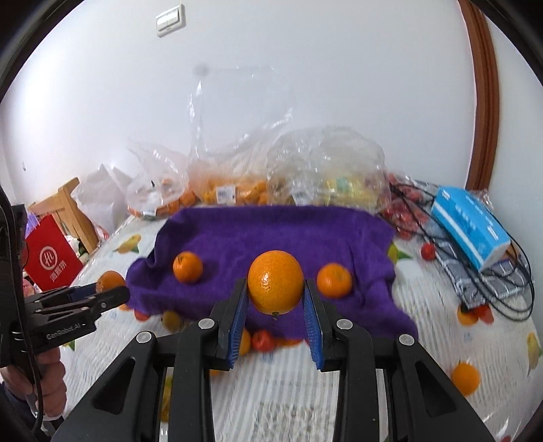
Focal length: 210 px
1. the depth at the point at (156, 286) in millimeters? Roughly is fine. Number only.
270
2. Which has more distance from the camera: the smoother orange at (276, 281) or the point at (157, 185)?
point at (157, 185)
3. The point at (275, 378) and the point at (173, 95): how much farther off is the second one in millimeters? Roughly is fine. Number only.
250
4. Depth of the point at (227, 198) from the viewer in millimeters? Roughly is fine. Number only.
435
5. Can you tell if the point at (211, 221) is more than 230 mm away from the camera? (yes/no)
yes
6. 400 mm — is the point at (352, 290) closer than that to the camera? (yes/no)
yes
7. If you measured straight from the smoother orange at (276, 281) to the point at (227, 198) with a ruler, what would you get in millimeters? Roughly is fine. Number only.
360
